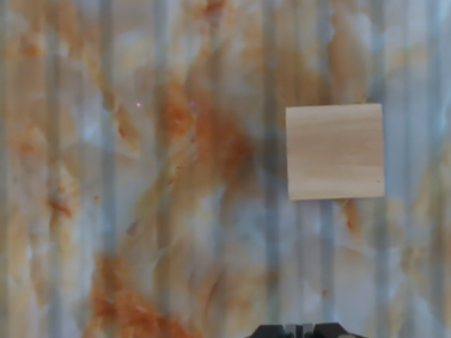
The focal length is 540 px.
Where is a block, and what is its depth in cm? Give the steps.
Pixel: (335, 133)
Edge pixels: (288, 153), (383, 150)
Span in pixels = √((383 - 288)² + (153 - 150)²) = 95 px
True span ≈ 6.0 cm
Distance from the camera = focal length · true span / span in pixels = 540 · 6.0 / 95 = 34.1 cm
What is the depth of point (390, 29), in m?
0.396
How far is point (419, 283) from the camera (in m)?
0.394
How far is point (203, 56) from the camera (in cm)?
39.8
